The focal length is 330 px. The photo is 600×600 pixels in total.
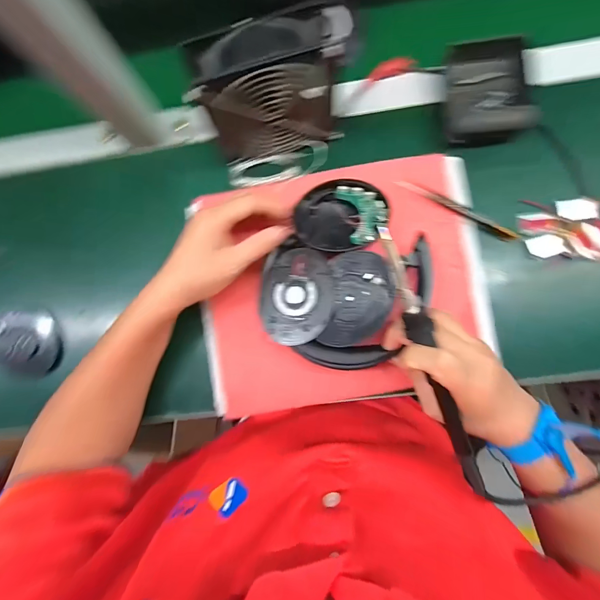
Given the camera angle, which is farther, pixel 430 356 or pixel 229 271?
pixel 229 271

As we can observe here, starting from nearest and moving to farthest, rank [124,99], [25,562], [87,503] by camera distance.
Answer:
[25,562]
[87,503]
[124,99]

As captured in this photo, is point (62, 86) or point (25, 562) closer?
point (25, 562)

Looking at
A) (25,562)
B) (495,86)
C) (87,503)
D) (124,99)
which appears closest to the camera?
(25,562)

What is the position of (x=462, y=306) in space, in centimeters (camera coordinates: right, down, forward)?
(15.6, 0.6, 32.0)

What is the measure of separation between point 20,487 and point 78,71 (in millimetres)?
333

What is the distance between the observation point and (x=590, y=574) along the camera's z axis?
0.236 meters

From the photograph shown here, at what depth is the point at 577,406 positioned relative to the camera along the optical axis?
52.3 cm

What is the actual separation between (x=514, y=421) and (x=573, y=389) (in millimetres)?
398

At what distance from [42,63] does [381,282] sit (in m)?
0.315

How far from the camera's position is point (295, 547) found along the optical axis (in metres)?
0.203

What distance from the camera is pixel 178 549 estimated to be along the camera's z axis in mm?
209

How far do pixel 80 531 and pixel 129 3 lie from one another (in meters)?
0.772

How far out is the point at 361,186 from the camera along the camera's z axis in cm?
32.0

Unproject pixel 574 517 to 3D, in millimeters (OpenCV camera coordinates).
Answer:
(221, 175, 272)

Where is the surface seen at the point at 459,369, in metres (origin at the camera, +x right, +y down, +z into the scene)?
(0.107, 0.047, 0.226)

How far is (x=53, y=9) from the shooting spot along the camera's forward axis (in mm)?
223

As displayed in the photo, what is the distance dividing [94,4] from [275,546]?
773mm

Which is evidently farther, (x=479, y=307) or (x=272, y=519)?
(x=479, y=307)

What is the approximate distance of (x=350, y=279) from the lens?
28.9 cm

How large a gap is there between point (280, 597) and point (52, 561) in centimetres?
15.2

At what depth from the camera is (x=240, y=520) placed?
225mm

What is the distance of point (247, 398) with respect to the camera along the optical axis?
338 millimetres
